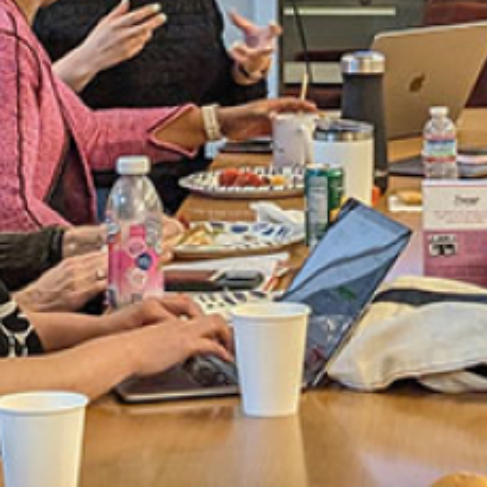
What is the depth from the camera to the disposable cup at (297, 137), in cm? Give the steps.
Opposite edges: (294, 112), (294, 169)
Actual size parallel to the image plane ≈ 9.2 cm
Size in the image = 169 - 112 = 57 px
Focal length ≈ 2980 px
Distance = focal length * actual size / size in the image = 2980 * 9.2 / 57 = 481.0 cm
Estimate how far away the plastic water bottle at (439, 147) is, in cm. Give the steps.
Opposite edges: (438, 106), (440, 179)
Actual size parallel to the image plane ≈ 11.4 cm
Size in the image = sqrt((440 - 438)^2 + (179 - 106)^2) = 73 px
Distance = focal length * actual size / size in the image = 2980 * 11.4 / 73 = 465.4 cm
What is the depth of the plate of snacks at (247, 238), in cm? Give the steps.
Opposite edges: (181, 240), (303, 239)
Actual size parallel to the image plane ≈ 15.8 cm
Size in the image = sqrt((303 - 181)^2 + (240 - 239)^2) = 122 px
Distance = focal length * actual size / size in the image = 2980 * 15.8 / 122 = 385.9 cm
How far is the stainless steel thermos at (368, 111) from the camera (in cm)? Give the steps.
Opposite edges: (375, 51), (379, 194)
Actual size parallel to the image plane ≈ 20.9 cm
Size in the image = sqrt((379 - 375)^2 + (194 - 51)^2) = 143 px
Distance = focal length * actual size / size in the image = 2980 * 20.9 / 143 = 435.5 cm
